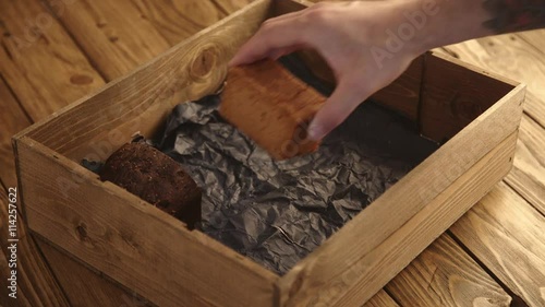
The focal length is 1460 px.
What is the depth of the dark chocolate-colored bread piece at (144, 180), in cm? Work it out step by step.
Edges: (103, 163), (200, 217)
Real size ≈ 12.6 cm
Size in the image = sqrt((200 - 103)^2 + (217 - 163)^2) = 111 px
Depth = focal length * real size / size in the image = 1460 * 12.6 / 111 = 165.7 cm
